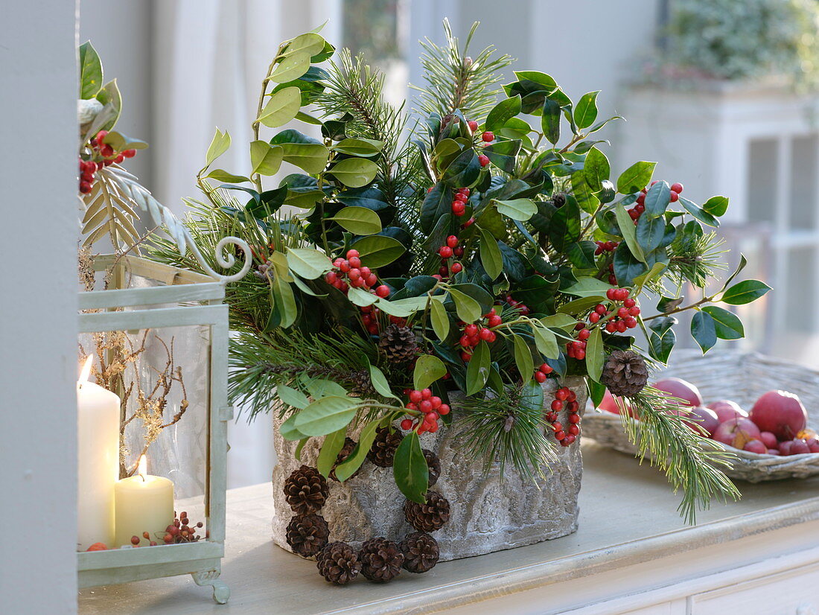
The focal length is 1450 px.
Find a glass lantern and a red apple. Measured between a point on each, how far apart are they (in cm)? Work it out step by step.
Glass lantern: pixel (153, 421), depth ≈ 128.2 cm
Red apple: pixel (779, 415), depth ≈ 164.9 cm
Gap in the image plane ≈ 65.0 cm
Depth gap = 164.9 - 128.2 = 36.7 cm
Straight-line distance = √(gap in the image plane² + depth gap²) = √(65.0² + 36.7²) = 74.6 cm
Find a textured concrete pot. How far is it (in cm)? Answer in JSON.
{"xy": [459, 483], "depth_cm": 135.8}
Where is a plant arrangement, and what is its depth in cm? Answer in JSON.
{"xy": [456, 268], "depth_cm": 130.8}
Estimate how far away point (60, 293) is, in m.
1.130
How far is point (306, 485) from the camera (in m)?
1.319
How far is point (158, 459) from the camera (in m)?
1.288
